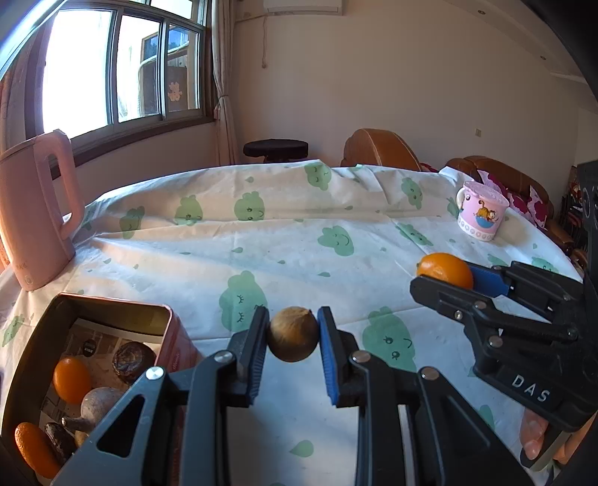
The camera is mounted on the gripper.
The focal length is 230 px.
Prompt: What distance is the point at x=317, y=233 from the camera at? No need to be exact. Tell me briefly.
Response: Looks like 30 centimeters.

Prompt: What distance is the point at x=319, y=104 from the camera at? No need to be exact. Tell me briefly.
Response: Looks like 197 centimeters.

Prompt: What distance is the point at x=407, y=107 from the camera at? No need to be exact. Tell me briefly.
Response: Looks like 180 centimeters.

